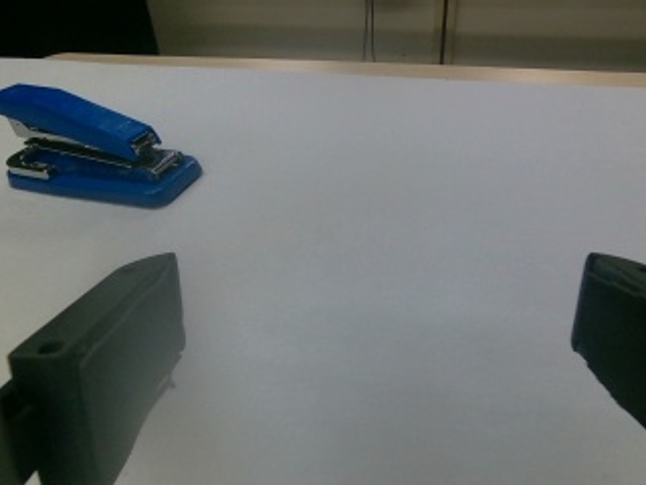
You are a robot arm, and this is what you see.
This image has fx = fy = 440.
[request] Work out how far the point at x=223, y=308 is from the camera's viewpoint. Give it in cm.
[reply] 19.8 cm
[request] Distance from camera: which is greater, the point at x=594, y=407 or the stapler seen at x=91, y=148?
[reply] the stapler seen at x=91, y=148
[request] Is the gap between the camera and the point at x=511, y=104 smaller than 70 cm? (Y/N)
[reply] Y
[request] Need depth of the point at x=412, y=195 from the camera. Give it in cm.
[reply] 25.3 cm
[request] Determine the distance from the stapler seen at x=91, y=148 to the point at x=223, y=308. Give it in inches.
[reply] 6.2 in
